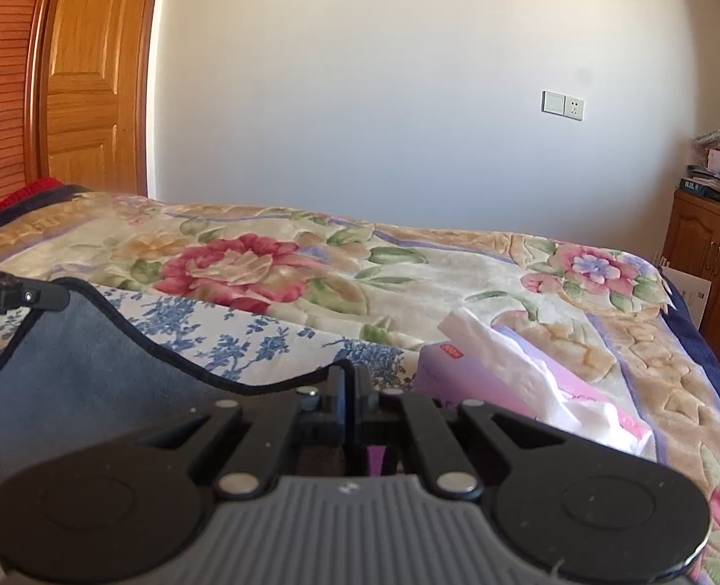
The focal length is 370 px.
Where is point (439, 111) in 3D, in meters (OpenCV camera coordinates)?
(0.304, -0.678, 1.259)

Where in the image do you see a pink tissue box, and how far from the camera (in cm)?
(523,389), 17.6 cm

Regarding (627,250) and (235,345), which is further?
(627,250)

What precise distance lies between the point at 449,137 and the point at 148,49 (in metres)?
1.535

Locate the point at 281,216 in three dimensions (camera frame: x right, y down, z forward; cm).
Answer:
(-16.1, -15.7, 74.6)

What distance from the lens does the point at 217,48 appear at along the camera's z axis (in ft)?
4.391

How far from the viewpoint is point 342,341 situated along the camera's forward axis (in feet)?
1.112

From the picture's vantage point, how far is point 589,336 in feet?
1.359

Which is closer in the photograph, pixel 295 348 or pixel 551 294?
pixel 295 348

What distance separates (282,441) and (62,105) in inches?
67.23

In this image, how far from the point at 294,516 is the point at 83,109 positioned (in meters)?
1.793

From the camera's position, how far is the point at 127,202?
0.800 metres

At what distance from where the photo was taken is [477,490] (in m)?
0.054

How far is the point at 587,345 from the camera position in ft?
1.291

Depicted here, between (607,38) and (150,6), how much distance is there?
2.083 metres

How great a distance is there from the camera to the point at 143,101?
4.758 feet

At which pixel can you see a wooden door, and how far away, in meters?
(87, 83), 1.094 meters

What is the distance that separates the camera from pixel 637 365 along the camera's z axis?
1.157 feet

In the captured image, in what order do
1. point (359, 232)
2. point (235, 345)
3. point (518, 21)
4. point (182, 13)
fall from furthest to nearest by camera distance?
point (182, 13), point (518, 21), point (359, 232), point (235, 345)
